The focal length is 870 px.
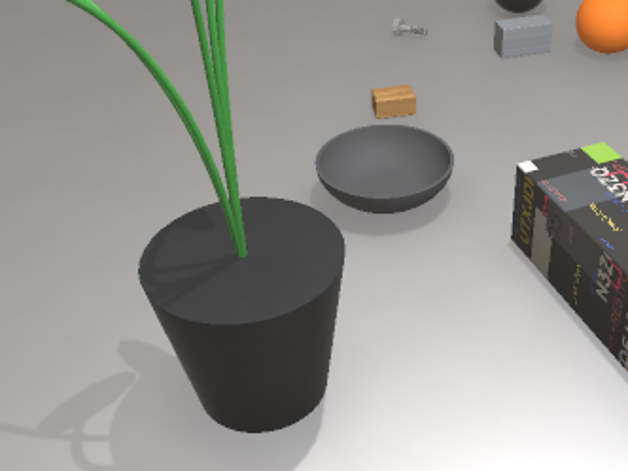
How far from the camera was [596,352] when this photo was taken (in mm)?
555

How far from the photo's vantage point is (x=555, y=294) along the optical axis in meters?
0.60

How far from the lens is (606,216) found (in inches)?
21.99

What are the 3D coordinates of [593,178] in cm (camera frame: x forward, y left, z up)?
(59.5, -19.5, 4.0)

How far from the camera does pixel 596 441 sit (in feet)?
1.63

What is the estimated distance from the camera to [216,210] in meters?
0.54

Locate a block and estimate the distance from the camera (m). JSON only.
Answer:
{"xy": [394, 101], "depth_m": 0.812}

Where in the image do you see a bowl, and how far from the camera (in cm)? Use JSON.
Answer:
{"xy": [384, 167], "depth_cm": 74.5}

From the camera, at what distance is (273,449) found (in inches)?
20.31

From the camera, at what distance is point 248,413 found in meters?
0.51

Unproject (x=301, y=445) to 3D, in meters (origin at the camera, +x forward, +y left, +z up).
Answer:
(0.516, 0.007, -0.125)

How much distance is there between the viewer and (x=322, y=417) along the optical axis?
1.747 ft
